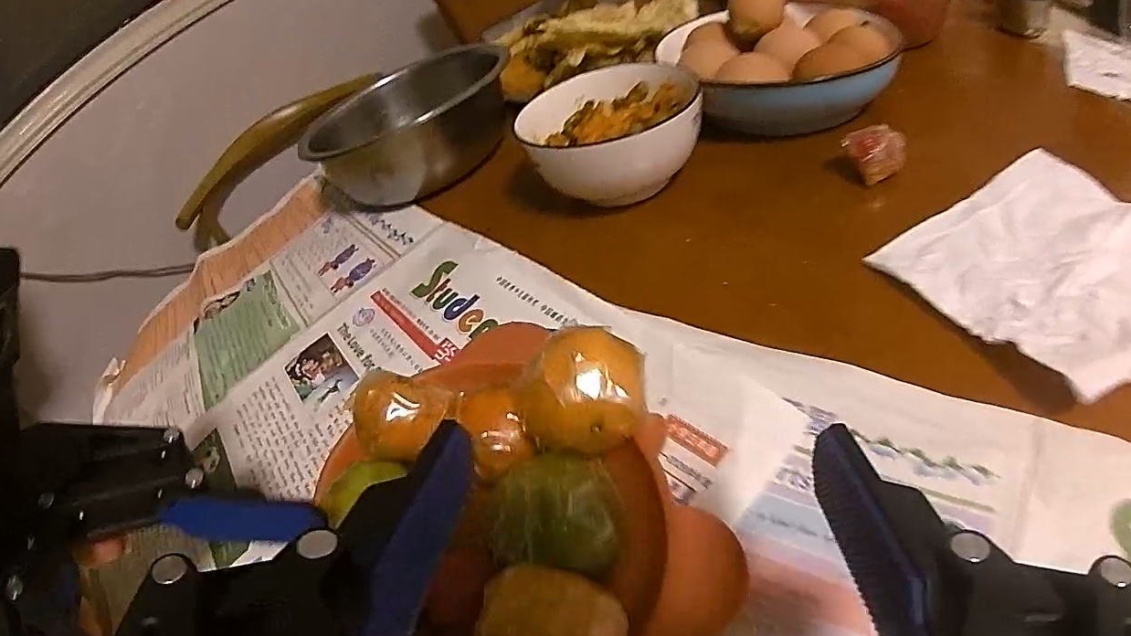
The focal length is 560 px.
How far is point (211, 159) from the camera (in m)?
0.834
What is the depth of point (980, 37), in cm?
45.6
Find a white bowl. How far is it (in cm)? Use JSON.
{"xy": [620, 171], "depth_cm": 29.8}
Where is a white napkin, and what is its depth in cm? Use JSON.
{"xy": [1047, 266], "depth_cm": 22.5}
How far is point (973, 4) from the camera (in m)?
0.533
